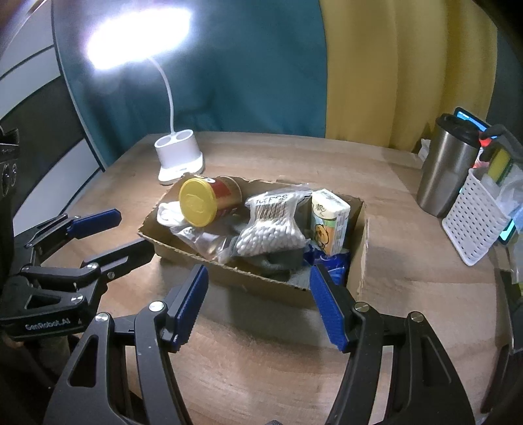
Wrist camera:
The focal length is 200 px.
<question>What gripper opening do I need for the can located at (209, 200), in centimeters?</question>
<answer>My estimate is 5.2 centimeters.</answer>
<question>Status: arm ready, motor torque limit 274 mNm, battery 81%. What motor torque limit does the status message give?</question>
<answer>The motor torque limit is 274 mNm.</answer>
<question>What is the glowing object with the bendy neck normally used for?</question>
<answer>Lighting up a workspace</answer>
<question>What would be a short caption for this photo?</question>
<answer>Box of mixed items on a table</answer>
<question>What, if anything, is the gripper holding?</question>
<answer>Nothing</answer>
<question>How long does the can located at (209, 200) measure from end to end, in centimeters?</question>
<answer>About 7.7 centimeters, I think.</answer>
